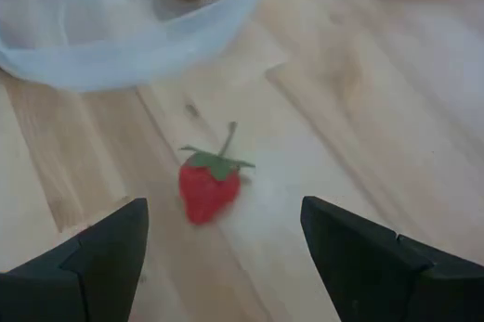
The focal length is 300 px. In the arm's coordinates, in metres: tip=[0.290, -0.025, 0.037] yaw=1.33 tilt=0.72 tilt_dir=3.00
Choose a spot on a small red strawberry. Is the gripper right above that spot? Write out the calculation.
Small red strawberry: pixel (208, 188)
Where the gripper would land: (226, 228)
Error right in the picture: about -0.009 m
Error up in the picture: about 0.019 m
Picture right, in the arm's axes = (cos(yaw), sin(yaw)) = (cos(1.33), sin(1.33)) = (0.238, 0.971)
Picture up, in the arm's axes = (-sin(yaw), cos(yaw)) = (-0.971, 0.238)
Move = error right * picture right + error up * picture up = -0.009 * (0.238, 0.971) + 0.019 * (-0.971, 0.238) = (-0.021, -0.004) m
New position = tip + move = (0.290, -0.025) + (-0.021, -0.004) = (0.269, -0.029) m
Length of the move = sqrt((-0.021)^2 + (-0.004)^2) = 0.021 m
Lined up (within 0.02 m)? 0.021 >= 0.02, so no
